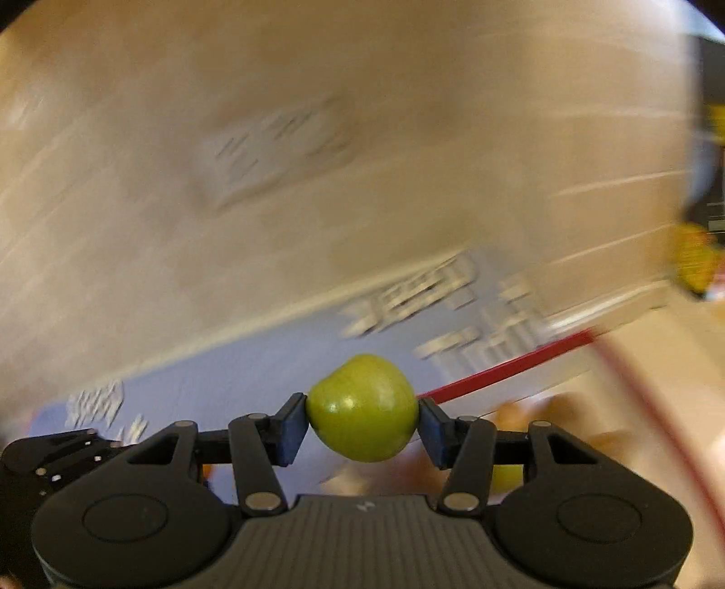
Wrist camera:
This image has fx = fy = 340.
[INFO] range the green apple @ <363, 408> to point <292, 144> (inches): 13.6
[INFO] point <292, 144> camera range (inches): 13.9
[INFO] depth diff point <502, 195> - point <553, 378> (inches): 1.9
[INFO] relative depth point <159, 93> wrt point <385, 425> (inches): 6.3
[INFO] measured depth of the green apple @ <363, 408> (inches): 4.4
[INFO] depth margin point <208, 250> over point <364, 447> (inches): 11.7
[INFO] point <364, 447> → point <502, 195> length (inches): 13.4
